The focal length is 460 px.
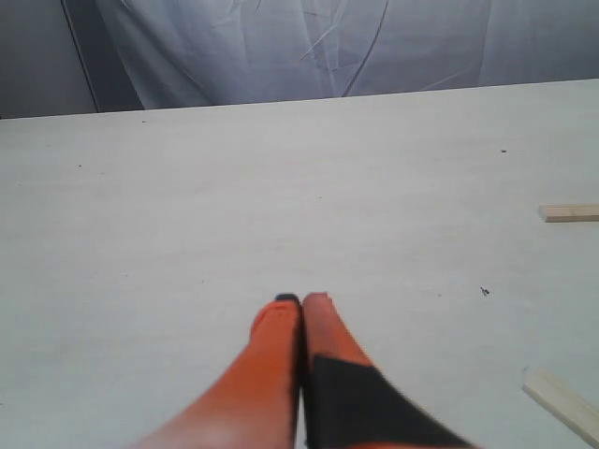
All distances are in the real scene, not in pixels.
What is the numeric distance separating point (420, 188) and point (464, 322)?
0.171 metres

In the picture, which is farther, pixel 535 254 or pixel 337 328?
pixel 535 254

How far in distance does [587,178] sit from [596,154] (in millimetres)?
56

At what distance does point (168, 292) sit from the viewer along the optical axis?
36.2 centimetres

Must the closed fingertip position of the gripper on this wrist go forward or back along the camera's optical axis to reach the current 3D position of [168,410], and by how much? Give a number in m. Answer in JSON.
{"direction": "forward", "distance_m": 0.163}

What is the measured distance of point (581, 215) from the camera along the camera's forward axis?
40.4 cm

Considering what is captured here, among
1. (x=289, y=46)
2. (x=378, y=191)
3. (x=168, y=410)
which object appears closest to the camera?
(x=168, y=410)

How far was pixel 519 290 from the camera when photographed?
34.7 centimetres

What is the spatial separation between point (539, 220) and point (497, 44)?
45.3cm

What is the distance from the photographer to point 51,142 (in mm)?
584

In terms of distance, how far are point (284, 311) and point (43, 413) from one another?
259mm

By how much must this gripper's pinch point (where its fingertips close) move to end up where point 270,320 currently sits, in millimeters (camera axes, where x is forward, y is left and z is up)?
(-20, 8, 7)

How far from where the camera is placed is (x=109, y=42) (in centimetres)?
85.1

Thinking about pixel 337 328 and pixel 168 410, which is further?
pixel 168 410

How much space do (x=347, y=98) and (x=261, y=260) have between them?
13.90 inches

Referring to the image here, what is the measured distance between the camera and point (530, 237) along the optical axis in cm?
39.6

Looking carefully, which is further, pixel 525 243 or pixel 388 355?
pixel 525 243

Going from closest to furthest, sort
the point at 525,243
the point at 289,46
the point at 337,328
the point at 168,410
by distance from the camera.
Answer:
1. the point at 337,328
2. the point at 168,410
3. the point at 525,243
4. the point at 289,46

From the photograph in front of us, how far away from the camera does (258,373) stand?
0.079m

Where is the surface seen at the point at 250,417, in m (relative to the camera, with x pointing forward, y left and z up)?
(0.065, 0.007, -0.030)

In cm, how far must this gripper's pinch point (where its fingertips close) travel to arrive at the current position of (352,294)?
23.8

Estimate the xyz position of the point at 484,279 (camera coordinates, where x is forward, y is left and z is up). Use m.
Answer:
(0.359, -0.144, -0.059)

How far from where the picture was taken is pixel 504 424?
266 millimetres

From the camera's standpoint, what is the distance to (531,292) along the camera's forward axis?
34.6cm

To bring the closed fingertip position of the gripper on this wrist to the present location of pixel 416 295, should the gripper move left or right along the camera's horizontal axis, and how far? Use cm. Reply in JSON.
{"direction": "right", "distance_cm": 8.8}

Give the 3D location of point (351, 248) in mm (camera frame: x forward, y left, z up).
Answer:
(394, -46, -38)

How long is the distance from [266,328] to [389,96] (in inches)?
23.94
